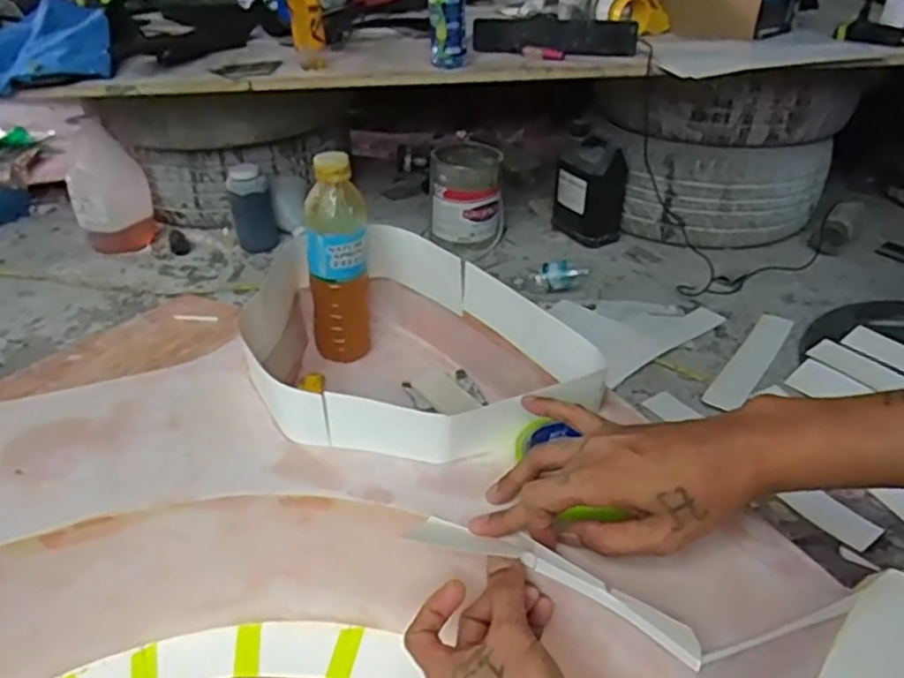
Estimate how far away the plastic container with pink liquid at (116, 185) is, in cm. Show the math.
Edges: (85, 118), (130, 252)
Physical size ≈ 32.2 cm
Size in the image = √((130 - 85)² + (252 - 118)²) = 141 px
Focal length ≈ 680 px
Distance from the camera = focal length × physical size / size in the image = 680 × 32.2 / 141 = 155.3 cm
